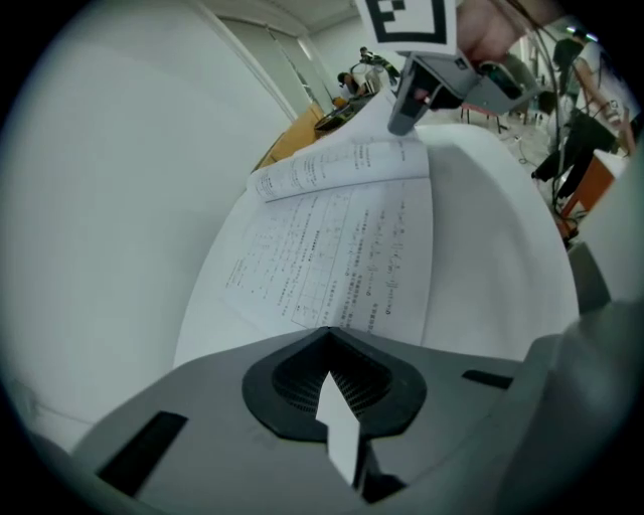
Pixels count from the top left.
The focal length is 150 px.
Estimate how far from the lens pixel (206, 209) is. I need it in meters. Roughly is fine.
0.48 m from the camera.
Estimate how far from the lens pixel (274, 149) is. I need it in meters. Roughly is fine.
0.75 m from the camera.
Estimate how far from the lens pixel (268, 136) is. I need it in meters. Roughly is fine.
0.79 m from the camera.
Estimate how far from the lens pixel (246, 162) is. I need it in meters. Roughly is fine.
0.65 m from the camera.
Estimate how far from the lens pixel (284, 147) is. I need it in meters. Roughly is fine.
0.82 m from the camera.
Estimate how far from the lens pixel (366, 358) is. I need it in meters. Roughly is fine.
0.07 m from the camera.
